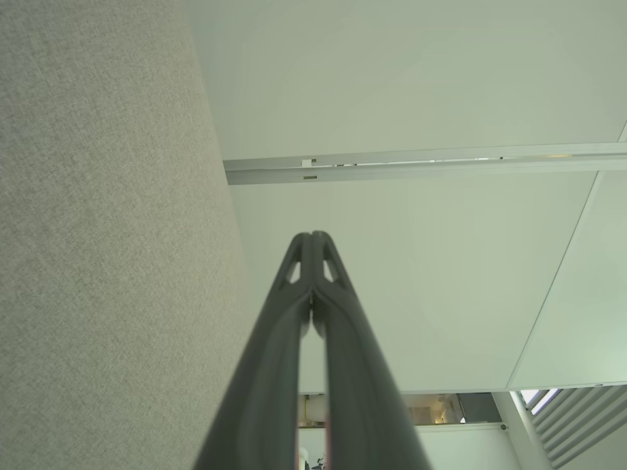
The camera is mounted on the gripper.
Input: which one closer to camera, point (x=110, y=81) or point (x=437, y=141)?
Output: point (x=110, y=81)
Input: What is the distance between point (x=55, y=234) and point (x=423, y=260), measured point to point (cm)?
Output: about 87.2 cm
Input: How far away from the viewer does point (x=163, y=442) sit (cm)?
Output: about 27.9 cm
